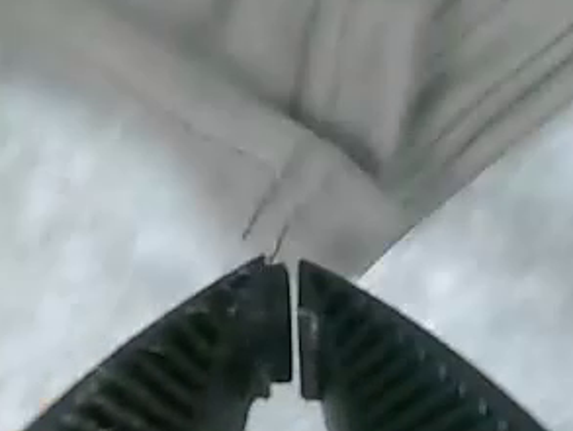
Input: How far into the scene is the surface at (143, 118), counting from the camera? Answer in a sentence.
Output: Seen from the camera, the surface at (143, 118) lies at a depth of 18.6 centimetres.
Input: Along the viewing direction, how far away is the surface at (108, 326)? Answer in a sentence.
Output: In this image, the depth of the surface at (108, 326) is roughly 21.2 centimetres.
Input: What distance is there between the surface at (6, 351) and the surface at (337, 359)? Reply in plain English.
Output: Straight-line distance, the surface at (6, 351) to the surface at (337, 359): 12.3 centimetres.
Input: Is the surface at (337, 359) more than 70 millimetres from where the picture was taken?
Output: yep
